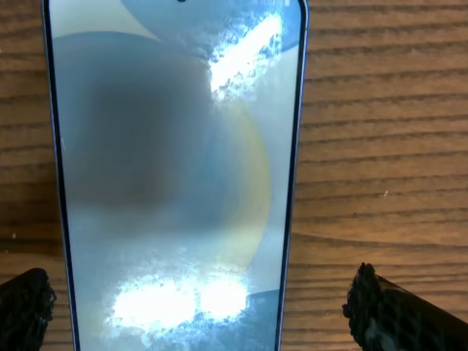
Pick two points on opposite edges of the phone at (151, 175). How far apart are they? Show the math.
Actual span ≈ 7.7 cm
Edges: (58, 175), (293, 175)
Span in pixels = 293 - 58 = 235 px
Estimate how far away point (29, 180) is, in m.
0.102
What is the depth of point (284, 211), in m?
0.110
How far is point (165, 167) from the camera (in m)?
0.101
